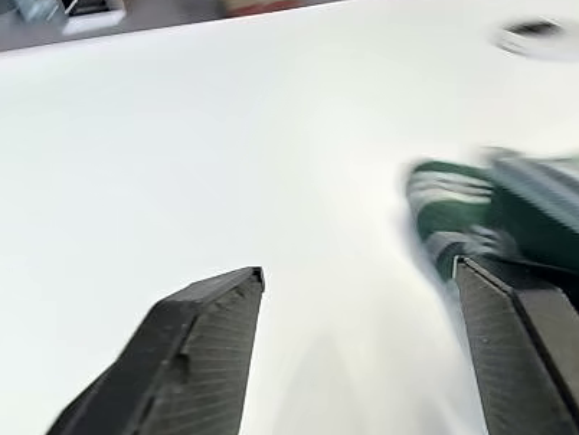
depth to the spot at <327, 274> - 17.6 cm
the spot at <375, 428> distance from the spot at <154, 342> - 8.8 cm
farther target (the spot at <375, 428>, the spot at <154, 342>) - The spot at <375, 428>
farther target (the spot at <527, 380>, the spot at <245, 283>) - The spot at <245, 283>
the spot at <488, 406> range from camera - 7.4 cm
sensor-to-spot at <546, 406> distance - 5.4 cm
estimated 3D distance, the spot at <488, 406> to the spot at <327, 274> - 10.5 cm
